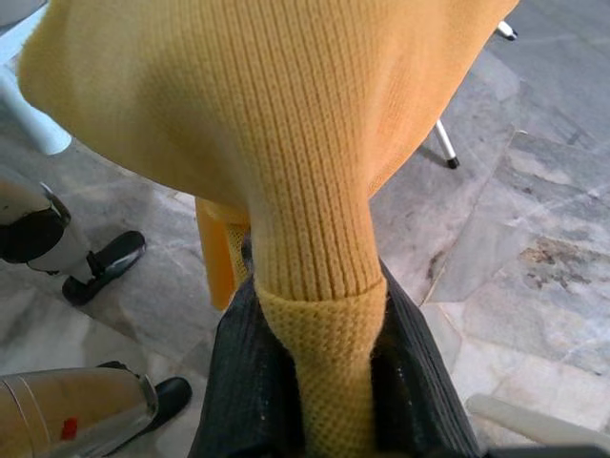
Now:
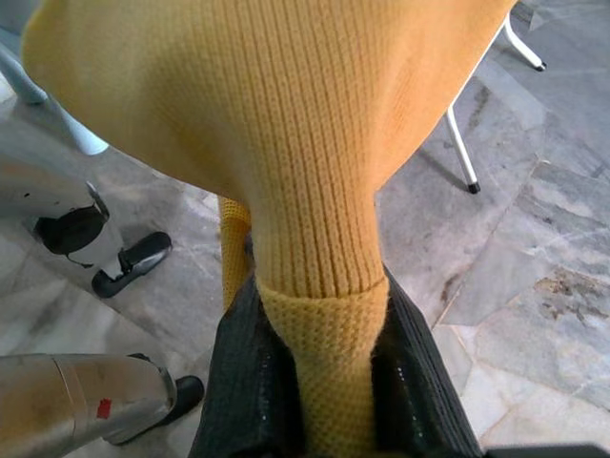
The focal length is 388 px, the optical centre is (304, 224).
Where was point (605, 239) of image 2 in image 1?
[585, 206]
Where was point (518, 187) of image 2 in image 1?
[497, 159]
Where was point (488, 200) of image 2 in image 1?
[468, 175]
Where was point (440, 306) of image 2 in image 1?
[427, 285]
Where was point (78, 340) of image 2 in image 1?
[53, 350]
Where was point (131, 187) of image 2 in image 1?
[97, 186]
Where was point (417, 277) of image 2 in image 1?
[402, 257]
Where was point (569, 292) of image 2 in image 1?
[552, 261]
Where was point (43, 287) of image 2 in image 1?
[10, 299]
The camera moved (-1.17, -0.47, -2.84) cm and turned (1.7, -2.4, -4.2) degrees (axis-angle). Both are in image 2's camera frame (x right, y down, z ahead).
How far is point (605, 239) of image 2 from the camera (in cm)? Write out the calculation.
Same point in image 1: (585, 206)
Lens distortion: small
Without the rotation = (585, 206) rotated by (-1.7, 2.4, 4.2) degrees = (611, 239)
Disparity in x = 611 - 605 = 6 px, too small to triangulate
Estimated depth: about 102.2 cm
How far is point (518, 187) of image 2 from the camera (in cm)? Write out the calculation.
Same point in image 1: (497, 159)
Lens distortion: small
Without the rotation = (497, 159) rotated by (-1.7, 2.4, 4.2) degrees = (521, 185)
Disparity in x = 521 - 518 = 3 px, too small to triangulate
Estimated depth: about 105.1 cm
